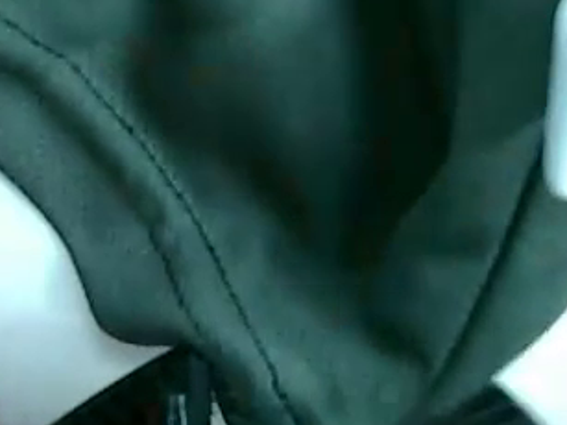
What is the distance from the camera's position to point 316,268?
0.413 feet

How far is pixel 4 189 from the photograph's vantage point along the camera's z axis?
130 mm

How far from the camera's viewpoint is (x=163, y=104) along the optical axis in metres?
0.123

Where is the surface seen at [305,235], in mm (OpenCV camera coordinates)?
(3, 4, 127)

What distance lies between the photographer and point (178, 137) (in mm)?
124

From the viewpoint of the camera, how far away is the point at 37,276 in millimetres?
136

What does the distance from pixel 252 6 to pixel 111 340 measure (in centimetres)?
6.1

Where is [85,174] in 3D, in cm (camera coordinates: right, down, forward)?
(-3.0, -0.6, 12.5)

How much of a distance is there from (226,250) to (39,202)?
30 mm

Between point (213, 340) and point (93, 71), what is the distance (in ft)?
0.143

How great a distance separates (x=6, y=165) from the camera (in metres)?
0.126

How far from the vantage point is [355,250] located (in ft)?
0.405

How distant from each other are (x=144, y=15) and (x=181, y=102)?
13 mm

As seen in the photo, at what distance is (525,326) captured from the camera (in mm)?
98

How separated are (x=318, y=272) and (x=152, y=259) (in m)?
0.026

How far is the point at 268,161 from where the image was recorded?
12.4 centimetres

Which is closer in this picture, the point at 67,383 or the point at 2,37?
the point at 2,37

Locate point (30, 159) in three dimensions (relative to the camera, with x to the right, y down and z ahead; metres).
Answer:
(-0.038, -0.008, 0.125)

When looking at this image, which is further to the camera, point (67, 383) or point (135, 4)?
point (67, 383)
